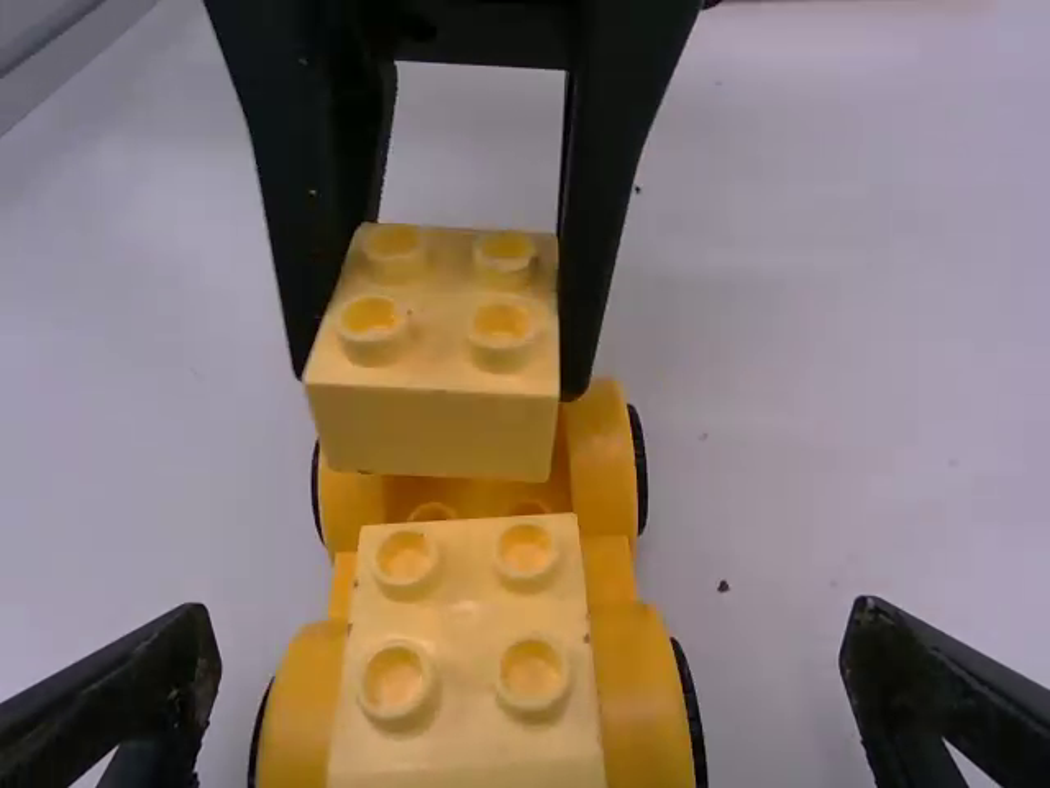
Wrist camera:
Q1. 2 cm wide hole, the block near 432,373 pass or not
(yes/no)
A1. no

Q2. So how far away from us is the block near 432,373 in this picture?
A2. 3.2 in

